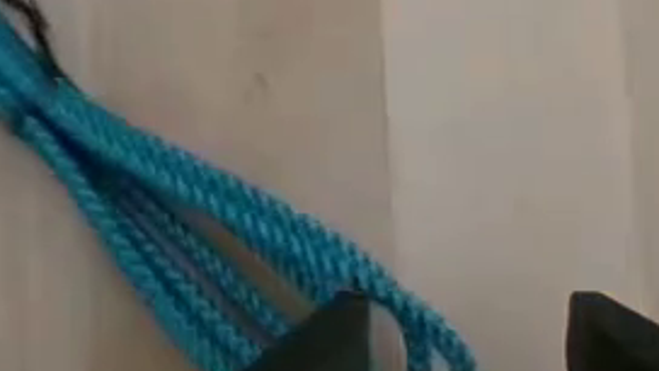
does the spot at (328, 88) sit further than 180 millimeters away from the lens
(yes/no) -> No
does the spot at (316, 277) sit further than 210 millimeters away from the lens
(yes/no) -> No
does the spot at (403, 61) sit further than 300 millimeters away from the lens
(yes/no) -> No
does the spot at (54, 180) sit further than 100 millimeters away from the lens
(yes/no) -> Yes
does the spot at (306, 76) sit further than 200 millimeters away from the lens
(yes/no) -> No
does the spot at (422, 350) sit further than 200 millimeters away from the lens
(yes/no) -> No
